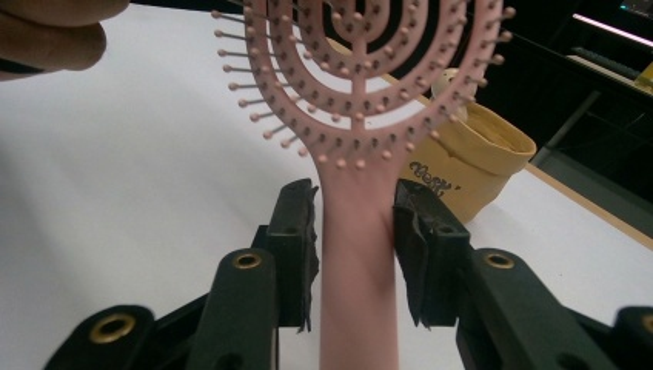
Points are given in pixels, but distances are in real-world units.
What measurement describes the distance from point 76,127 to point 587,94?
65.76 inches

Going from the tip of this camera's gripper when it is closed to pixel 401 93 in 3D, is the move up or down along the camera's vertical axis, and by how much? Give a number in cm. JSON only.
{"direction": "up", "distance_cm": 3.2}

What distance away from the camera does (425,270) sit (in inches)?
2.91

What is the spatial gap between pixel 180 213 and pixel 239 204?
3.4 cm

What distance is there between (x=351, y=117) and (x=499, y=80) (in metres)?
1.81

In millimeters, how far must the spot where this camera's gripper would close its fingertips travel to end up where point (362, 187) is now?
20

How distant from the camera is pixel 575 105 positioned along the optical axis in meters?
1.36

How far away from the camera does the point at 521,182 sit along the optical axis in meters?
0.37

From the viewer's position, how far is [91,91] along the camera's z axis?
0.801 ft

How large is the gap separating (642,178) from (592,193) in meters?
0.17

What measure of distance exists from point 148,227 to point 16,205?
0.06 metres

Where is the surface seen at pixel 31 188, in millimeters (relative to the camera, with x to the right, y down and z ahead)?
(-147, 2, 166)

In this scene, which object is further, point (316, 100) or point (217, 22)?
point (217, 22)

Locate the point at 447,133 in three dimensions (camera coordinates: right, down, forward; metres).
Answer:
(0.080, -0.034, 0.221)

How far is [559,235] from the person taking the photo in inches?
12.09

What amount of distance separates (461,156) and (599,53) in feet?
4.89

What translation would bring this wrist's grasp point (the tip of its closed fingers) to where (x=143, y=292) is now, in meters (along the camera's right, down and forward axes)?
(-0.088, 0.040, 0.033)

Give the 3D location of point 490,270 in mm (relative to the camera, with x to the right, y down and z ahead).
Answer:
(32, 17, 66)

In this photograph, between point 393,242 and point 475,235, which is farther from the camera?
point 475,235

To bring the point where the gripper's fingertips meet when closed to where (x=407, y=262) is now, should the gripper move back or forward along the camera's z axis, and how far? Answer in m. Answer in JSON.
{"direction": "back", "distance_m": 0.029}

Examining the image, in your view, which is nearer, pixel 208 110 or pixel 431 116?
pixel 431 116

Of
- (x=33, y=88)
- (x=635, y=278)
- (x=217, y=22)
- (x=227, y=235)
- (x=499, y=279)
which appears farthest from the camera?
(x=217, y=22)

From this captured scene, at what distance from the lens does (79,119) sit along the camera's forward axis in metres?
0.22

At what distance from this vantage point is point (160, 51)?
33.0cm

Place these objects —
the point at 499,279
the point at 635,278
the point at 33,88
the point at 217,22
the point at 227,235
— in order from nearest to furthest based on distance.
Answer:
1. the point at 499,279
2. the point at 227,235
3. the point at 33,88
4. the point at 635,278
5. the point at 217,22

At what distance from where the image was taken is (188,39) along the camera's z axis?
37.4cm

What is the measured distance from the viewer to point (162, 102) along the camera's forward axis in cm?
26.3
